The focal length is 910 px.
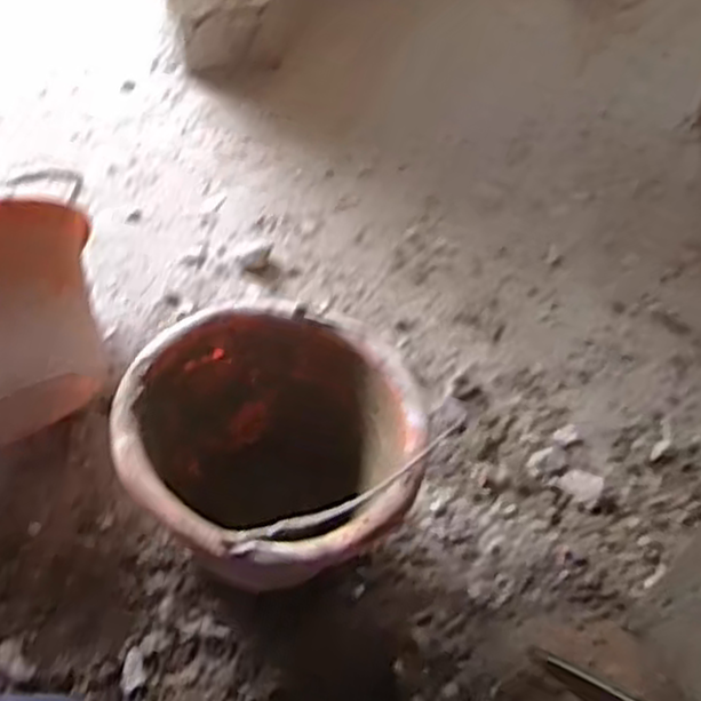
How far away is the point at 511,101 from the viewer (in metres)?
1.19

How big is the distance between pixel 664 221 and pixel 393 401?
48.0 centimetres

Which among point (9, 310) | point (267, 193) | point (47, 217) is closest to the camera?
point (9, 310)

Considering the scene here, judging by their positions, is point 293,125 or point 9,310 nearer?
point 9,310

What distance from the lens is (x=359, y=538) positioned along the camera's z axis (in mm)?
694

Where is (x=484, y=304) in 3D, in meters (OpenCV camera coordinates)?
(0.143, -0.052, 1.017)

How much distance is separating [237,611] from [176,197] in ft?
1.67

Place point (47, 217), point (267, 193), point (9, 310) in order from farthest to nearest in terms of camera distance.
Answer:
point (267, 193) > point (47, 217) > point (9, 310)

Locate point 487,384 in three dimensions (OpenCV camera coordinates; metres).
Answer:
(0.138, 0.033, 0.964)

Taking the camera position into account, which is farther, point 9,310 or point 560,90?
point 560,90

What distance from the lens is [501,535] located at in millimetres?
876

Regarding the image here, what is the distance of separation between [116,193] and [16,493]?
39.8cm

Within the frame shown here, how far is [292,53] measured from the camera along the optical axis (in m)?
1.24

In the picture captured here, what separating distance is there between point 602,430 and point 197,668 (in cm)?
44.7

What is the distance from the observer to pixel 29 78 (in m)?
1.20

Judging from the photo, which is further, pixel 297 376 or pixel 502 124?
pixel 502 124

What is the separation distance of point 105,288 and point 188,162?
0.22m

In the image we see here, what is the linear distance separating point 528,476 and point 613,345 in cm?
18.0

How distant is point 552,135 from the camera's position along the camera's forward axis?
45.14 inches

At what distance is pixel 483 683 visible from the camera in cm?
79.3

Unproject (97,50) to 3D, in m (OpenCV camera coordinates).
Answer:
(-0.362, -0.430, 1.238)

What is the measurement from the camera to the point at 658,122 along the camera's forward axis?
1.15m

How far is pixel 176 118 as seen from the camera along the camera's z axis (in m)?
1.17
